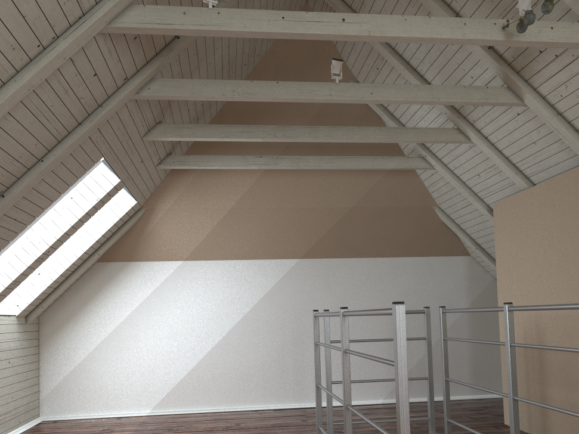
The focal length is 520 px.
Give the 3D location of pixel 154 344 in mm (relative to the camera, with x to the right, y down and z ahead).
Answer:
(-1145, 1076, 4329)

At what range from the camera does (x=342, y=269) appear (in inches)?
183

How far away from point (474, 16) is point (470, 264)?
2.60 meters

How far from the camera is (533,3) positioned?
2.46 meters

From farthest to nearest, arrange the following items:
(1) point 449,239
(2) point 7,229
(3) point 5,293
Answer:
1. (1) point 449,239
2. (3) point 5,293
3. (2) point 7,229

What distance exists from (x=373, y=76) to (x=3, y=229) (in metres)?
2.55

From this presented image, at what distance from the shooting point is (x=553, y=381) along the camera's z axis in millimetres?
2978

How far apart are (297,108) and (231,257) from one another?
138 cm

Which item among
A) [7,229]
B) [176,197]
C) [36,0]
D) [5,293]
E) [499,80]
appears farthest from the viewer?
[176,197]

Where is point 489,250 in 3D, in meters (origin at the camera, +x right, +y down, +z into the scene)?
(1.70, 0.29, 4.47)

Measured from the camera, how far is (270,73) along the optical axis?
3.92 metres

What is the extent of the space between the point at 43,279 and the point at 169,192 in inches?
45.0

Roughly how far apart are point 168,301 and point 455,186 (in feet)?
8.21

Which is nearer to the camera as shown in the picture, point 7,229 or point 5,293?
point 7,229

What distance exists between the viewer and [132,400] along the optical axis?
4.22 metres

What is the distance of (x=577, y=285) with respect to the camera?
9.26 feet

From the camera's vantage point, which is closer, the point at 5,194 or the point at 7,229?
the point at 5,194

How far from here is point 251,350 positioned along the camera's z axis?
14.5 feet

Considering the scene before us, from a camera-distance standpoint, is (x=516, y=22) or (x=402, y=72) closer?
(x=516, y=22)

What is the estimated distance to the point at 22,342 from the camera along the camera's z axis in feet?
12.7

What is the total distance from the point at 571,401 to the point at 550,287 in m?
0.65

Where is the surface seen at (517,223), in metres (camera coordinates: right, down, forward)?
(1.48, 0.05, 3.44)

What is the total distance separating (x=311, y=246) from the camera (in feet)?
15.0
